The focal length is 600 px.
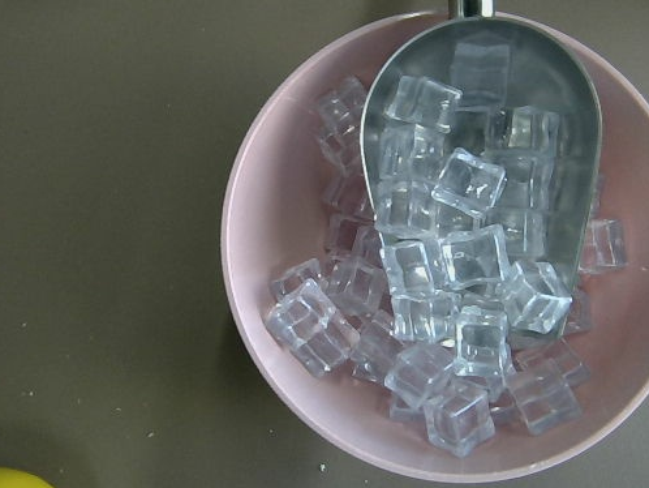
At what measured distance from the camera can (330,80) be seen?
28.0cm

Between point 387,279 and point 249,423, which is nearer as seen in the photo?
point 387,279

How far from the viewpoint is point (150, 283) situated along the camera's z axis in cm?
35.4

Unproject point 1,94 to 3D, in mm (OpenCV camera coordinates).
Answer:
(-195, -91, 370)

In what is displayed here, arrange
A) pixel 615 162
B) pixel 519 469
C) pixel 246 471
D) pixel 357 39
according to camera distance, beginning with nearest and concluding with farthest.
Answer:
1. pixel 519 469
2. pixel 357 39
3. pixel 615 162
4. pixel 246 471

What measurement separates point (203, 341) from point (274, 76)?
0.162m

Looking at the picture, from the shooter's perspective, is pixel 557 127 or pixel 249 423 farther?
pixel 249 423

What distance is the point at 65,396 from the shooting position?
13.77 inches

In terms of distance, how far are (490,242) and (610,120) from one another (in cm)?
8.5

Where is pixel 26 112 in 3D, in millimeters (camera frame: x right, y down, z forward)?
(-180, -79, 368)

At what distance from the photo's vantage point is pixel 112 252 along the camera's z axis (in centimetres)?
35.7

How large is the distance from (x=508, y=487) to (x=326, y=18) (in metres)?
0.292

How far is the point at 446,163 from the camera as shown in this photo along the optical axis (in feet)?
0.859

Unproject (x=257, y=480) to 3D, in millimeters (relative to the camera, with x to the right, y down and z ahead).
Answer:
(-37, 132, 339)

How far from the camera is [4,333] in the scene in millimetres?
355

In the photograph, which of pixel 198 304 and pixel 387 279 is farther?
pixel 198 304

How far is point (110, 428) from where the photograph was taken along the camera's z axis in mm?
346

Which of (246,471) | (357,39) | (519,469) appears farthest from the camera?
(246,471)

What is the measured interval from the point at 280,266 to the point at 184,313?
0.078 meters

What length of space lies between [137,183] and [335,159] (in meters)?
0.127

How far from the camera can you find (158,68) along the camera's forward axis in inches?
14.44

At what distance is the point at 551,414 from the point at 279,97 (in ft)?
0.598

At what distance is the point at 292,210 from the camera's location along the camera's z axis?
31.2cm
